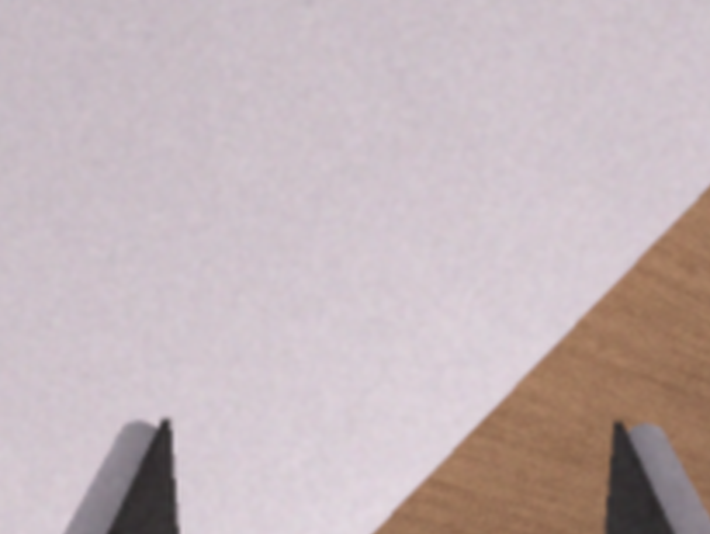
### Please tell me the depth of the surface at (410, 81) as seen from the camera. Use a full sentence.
Looking through the camera, the surface at (410, 81) is about 17.6 cm away.

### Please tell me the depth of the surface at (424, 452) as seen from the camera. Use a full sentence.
Looking through the camera, the surface at (424, 452) is about 25.3 cm away.

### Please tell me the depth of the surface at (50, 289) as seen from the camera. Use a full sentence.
Looking through the camera, the surface at (50, 289) is about 19.7 cm away.

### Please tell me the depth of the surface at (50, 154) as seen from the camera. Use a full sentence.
Looking through the camera, the surface at (50, 154) is about 17.5 cm away.

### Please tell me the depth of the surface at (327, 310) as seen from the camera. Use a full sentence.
Looking through the camera, the surface at (327, 310) is about 21.3 cm away.

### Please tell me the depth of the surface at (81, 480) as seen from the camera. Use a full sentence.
Looking through the camera, the surface at (81, 480) is about 23.8 cm away.

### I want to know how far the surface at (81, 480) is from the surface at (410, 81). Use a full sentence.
Between the surface at (81, 480) and the surface at (410, 81), the distance is 13.7 cm.

